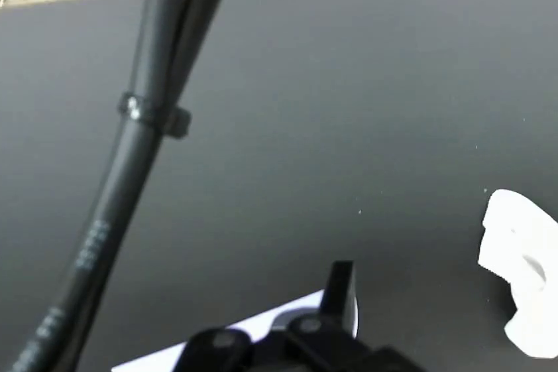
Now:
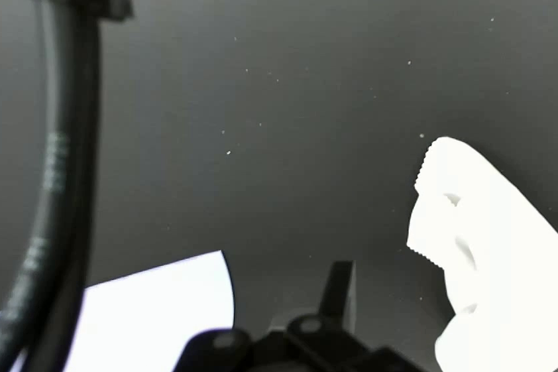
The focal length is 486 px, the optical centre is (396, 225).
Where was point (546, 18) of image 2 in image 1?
out of view
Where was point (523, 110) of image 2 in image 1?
[549, 168]
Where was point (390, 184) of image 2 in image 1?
[467, 224]
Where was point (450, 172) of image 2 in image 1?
[509, 212]
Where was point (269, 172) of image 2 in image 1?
[387, 223]
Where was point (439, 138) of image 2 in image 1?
[497, 190]
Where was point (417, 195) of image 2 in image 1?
[484, 229]
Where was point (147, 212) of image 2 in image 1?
[302, 260]
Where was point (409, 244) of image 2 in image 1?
[480, 262]
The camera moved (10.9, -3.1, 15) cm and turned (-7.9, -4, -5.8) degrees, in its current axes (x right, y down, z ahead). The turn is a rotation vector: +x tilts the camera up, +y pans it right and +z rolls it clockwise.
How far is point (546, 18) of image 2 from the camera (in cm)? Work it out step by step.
Match in image 1: out of view, so can't triangulate
Depth by eye ≈ 27.0 cm
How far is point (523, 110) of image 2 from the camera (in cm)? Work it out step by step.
Match in image 1: (549, 168)
Lens distortion: small
Without the rotation = (549, 168) rotated by (7.9, 4, 5.8) degrees = (600, 115)
Shift in x = 600 − 523 = 77 px
Pixels from centre = 600 − 396 = 204 px
Depth = (focal length × move right − pixels from centre × move ahead) / shift = (486 × 10.9 − 204 × 15) / 77 = (5297.4 − 3060) / 77 = 2237.4 / 77 = 29.1 cm
